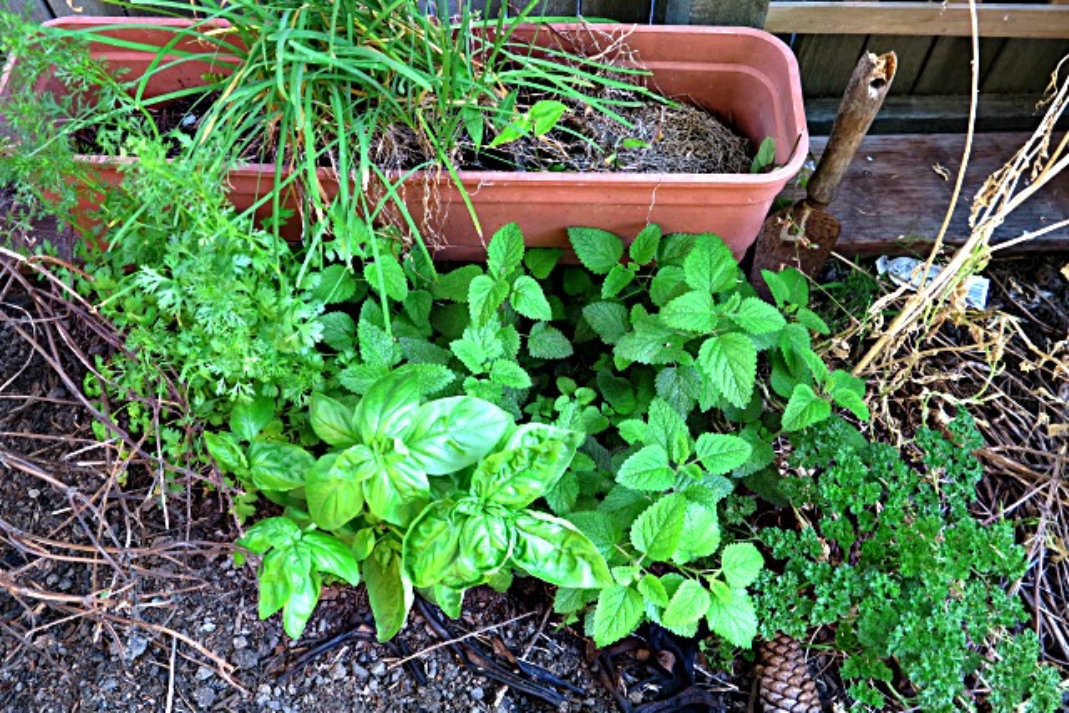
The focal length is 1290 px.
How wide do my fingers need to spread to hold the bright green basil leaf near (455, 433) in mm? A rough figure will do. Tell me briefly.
It's about 46 mm across.
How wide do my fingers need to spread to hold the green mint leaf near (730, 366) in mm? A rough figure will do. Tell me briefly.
It's about 37 mm across.
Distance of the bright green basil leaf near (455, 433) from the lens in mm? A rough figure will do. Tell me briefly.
I'd say 832 mm.
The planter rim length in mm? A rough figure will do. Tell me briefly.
I'd say 550 mm.
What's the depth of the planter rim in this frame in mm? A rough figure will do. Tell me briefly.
925 mm, roughly.
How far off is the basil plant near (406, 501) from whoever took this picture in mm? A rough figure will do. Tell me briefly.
828 mm or so.
